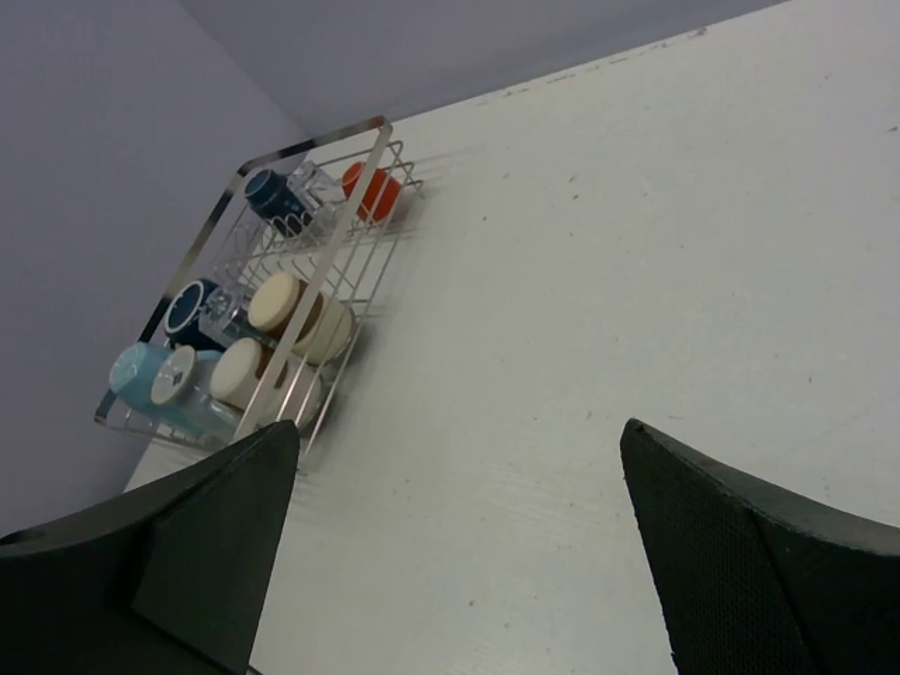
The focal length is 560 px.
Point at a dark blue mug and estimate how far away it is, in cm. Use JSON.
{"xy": [273, 203], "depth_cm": 71.7}
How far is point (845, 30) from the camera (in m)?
0.447
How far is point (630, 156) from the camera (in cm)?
51.4
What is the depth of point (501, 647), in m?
0.366
